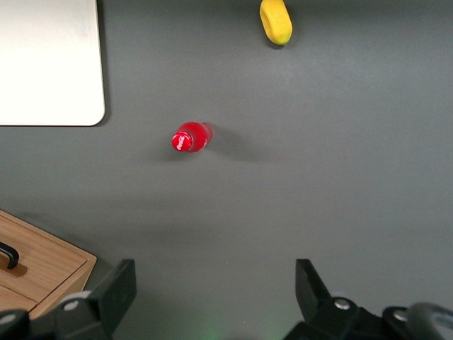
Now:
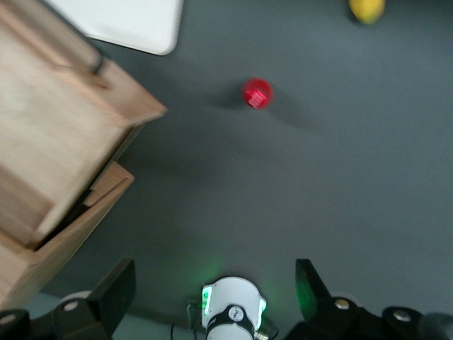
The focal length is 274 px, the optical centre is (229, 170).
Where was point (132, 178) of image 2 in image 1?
[94, 258]
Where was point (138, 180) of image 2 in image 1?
[101, 259]
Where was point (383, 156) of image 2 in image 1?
[350, 169]
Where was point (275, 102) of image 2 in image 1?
[221, 142]
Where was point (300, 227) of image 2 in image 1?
[288, 267]
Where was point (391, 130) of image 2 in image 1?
[348, 141]
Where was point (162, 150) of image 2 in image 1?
[118, 220]
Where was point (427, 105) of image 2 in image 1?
[374, 108]
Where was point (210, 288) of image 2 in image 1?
out of view
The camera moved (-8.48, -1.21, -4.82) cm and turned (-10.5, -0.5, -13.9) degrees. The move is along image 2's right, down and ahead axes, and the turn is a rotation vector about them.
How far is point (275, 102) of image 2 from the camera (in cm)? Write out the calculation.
Match in image 1: (221, 142)
Lens distortion: small
Corrected for the turn = (221, 142) rotated by (10.5, 0.5, 13.9) degrees = (237, 89)
Disparity in x = 237 - 275 = -38 px
Pixels from centre = 237 - 229 = 8 px
Depth = (focal length * move right - pixels from centre * move ahead) / disparity = (274 * (-8.48) - 8 * (-4.82)) / (-38) = (-2323.52 - (-38.56)) / (-38) = -2284.96 / (-38) = 60.1 cm
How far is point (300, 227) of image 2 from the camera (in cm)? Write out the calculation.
Match in image 1: (288, 267)
Lens distortion: small
Corrected for the turn = (288, 267) rotated by (10.5, 0.5, 13.9) degrees = (270, 225)
Disparity in x = 270 - 300 = -30 px
Pixels from centre = 270 - 229 = 41 px
Depth = (focal length * move right - pixels from centre * move ahead) / disparity = (274 * (-8.48) - 41 * (-4.82)) / (-30) = (-2323.52 - (-197.62)) / (-30) = -2125.9 / (-30) = 70.9 cm
